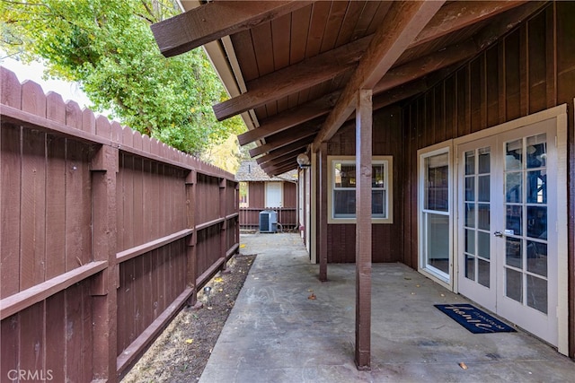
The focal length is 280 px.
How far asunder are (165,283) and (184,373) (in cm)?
100

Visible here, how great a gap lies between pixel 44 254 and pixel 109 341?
2.57 ft

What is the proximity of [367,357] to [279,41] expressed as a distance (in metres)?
2.71

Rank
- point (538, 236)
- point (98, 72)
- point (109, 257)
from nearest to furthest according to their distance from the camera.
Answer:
point (109, 257) < point (538, 236) < point (98, 72)

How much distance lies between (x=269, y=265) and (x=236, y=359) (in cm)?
352

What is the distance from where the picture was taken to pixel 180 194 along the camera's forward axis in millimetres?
3375

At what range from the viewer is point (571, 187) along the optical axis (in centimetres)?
242

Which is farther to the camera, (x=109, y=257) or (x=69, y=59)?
(x=69, y=59)

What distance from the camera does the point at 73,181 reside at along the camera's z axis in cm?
164

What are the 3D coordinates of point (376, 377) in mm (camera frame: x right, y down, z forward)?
(704, 1465, 2184)

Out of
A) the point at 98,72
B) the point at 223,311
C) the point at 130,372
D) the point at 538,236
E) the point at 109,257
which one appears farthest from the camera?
the point at 98,72

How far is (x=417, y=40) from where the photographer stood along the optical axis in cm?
205

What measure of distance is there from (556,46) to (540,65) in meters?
0.19

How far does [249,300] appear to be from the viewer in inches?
152

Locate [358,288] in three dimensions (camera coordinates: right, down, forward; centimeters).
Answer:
(62, 84, 240)

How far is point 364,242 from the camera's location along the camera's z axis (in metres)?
2.38

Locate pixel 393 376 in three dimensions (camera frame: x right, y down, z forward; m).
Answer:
(0.83, 1.46, 2.19)

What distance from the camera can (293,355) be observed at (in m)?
2.48

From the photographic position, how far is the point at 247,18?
1.59m

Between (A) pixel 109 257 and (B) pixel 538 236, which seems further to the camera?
(B) pixel 538 236

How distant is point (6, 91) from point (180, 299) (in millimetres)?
2721

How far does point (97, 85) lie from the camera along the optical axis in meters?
8.36

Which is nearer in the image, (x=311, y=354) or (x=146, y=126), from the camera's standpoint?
(x=311, y=354)
